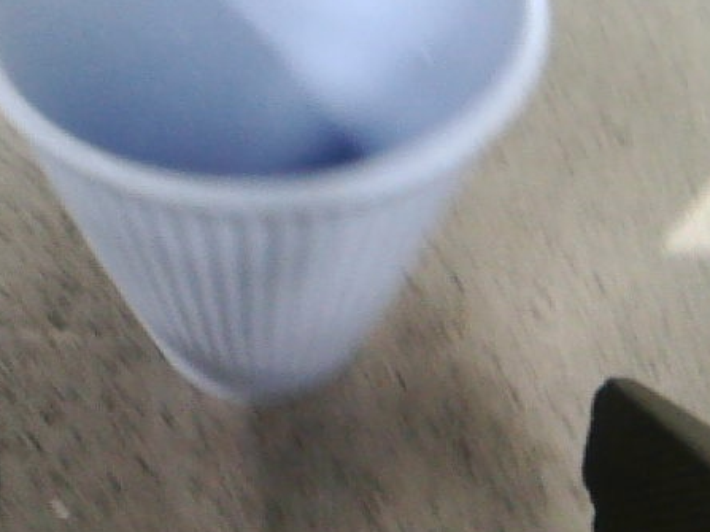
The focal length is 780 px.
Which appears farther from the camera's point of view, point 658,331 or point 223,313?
point 658,331

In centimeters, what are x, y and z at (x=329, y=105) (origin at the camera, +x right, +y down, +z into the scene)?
(-0.6, -3.6, 17.3)

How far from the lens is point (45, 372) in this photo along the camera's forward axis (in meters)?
0.18

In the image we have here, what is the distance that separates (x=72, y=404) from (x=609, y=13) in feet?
0.70

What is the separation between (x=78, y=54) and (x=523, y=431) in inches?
5.13

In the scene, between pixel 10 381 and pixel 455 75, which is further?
pixel 10 381

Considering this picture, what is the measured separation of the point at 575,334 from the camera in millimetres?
206

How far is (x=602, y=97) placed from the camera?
251mm

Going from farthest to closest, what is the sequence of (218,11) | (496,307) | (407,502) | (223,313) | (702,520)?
(496,307), (407,502), (218,11), (223,313), (702,520)

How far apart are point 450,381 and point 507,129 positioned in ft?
0.28

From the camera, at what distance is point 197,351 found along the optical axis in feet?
0.49

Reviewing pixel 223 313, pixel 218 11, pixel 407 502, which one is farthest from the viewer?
pixel 407 502

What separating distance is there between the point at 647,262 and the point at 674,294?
1.1 centimetres

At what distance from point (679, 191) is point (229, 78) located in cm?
14.0

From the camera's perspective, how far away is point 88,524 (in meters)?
0.17

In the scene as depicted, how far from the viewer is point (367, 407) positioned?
7.46 inches

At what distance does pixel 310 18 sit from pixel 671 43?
16.3cm

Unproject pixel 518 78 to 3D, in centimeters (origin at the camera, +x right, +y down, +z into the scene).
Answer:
(2.1, -2.5, 10.3)

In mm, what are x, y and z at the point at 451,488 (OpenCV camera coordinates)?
(22, 50, 182)

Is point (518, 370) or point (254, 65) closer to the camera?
point (254, 65)

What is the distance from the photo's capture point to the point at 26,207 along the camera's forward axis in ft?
0.69

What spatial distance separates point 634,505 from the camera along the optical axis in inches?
4.26

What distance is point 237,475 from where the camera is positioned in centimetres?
17.8
